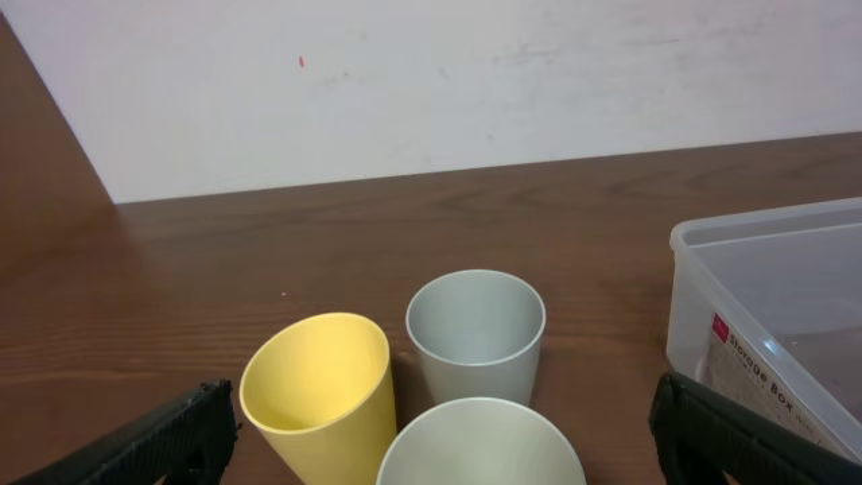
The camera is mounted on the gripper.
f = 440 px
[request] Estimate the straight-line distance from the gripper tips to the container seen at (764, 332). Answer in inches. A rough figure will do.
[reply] about 7 in
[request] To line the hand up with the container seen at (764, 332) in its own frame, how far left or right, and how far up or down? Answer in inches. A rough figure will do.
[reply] right 6 in, down 2 in
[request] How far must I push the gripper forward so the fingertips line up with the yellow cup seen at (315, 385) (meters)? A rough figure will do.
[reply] about 0.13 m
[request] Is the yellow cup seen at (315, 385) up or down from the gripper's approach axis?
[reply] down
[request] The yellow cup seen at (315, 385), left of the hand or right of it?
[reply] left
